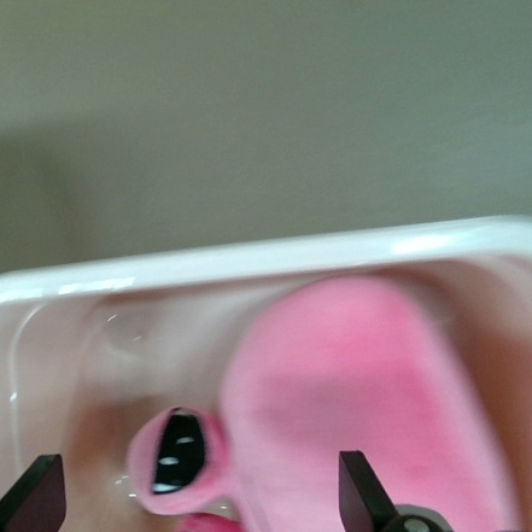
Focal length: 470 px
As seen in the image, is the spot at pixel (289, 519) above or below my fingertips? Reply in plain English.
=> The spot at pixel (289, 519) appears below the fingertips in the image.
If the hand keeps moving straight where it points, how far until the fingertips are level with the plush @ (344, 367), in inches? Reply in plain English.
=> In the pointing direction, the distance still to close between the jaws and the plush @ (344, 367) is 4.1 in.
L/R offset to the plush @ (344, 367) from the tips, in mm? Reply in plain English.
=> The TCP must translate sideways to align with the plush @ (344, 367), by 76 mm right.
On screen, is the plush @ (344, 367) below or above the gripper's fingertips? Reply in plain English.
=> In the image, the plush @ (344, 367) is above the gripper's fingertips.
